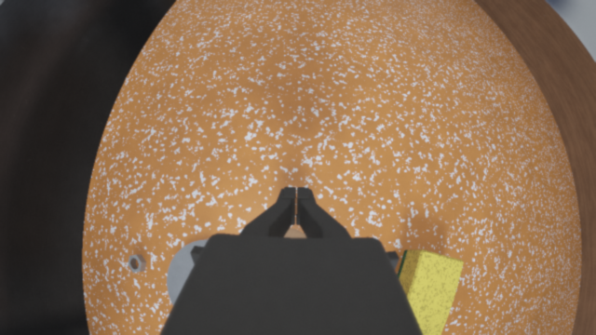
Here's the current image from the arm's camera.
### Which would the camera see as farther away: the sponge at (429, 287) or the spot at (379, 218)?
the spot at (379, 218)

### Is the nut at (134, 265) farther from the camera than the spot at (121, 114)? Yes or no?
no

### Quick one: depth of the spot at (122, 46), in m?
0.478 m

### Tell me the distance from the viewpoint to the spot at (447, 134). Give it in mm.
248 mm

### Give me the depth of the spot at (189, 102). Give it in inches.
9.7 in

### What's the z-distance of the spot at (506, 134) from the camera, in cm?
26.0 cm

